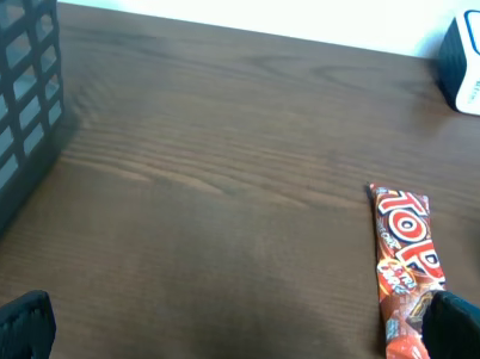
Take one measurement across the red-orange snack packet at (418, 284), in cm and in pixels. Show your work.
Actual size ~ 4.4 cm
Endpoints: (379, 288), (444, 282)
Size in the image = sqrt((444 - 379)**2 + (288 - 282)**2) = 65 px
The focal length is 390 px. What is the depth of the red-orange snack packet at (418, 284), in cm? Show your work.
Depth = focal length * actual size / size in the image = 390 * 4.4 / 65 = 26.4 cm
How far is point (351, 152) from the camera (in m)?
0.384
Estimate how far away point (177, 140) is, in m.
0.370
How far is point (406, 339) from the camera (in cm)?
21.5
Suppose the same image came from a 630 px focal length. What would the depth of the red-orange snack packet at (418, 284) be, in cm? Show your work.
Depth = focal length * actual size / size in the image = 630 * 4.4 / 65 = 42.6 cm
